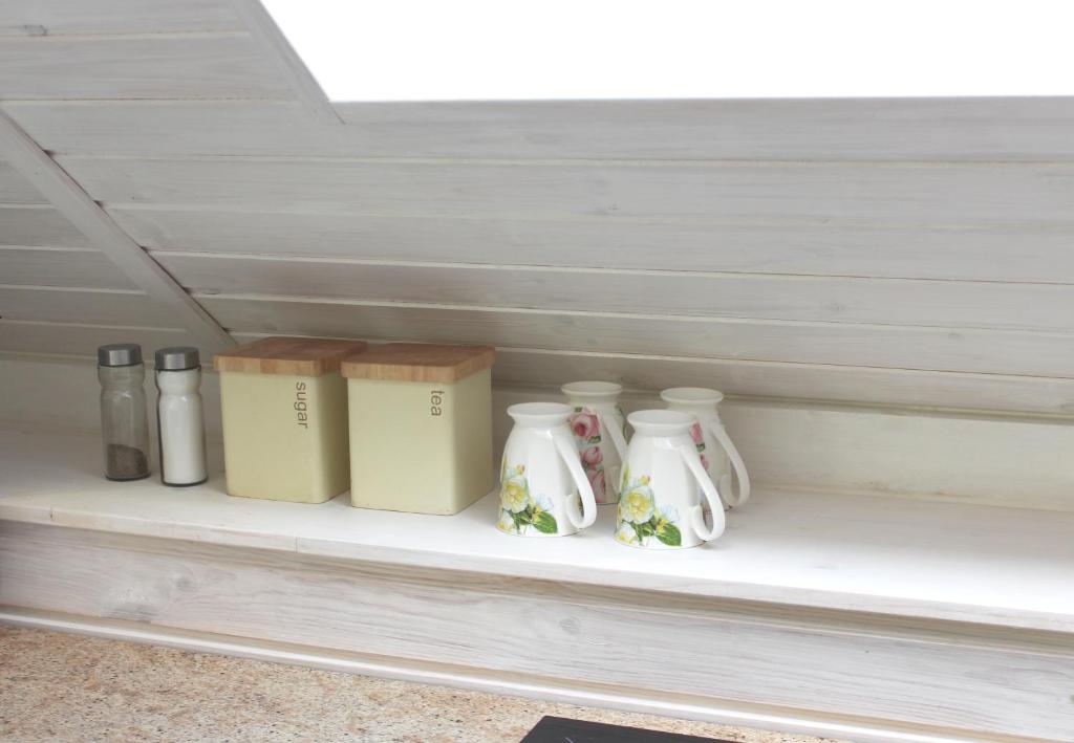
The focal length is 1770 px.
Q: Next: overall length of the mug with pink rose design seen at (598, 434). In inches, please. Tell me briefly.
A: Tip to tip, the mug with pink rose design seen at (598, 434) measures about 4.0 in.
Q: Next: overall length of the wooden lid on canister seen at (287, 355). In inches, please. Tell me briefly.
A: Tip to tip, the wooden lid on canister seen at (287, 355) measures about 5.0 in.
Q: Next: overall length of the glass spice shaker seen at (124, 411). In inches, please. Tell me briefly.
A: Tip to tip, the glass spice shaker seen at (124, 411) measures about 4.7 in.
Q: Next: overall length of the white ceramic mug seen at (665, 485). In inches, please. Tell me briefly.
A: Tip to tip, the white ceramic mug seen at (665, 485) measures about 4.2 in.
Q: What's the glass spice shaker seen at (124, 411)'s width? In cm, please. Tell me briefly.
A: The glass spice shaker seen at (124, 411) is approximately 3.9 cm in width.
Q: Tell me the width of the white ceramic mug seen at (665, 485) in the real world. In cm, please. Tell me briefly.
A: Measured across, the white ceramic mug seen at (665, 485) comes to 7.0 cm.
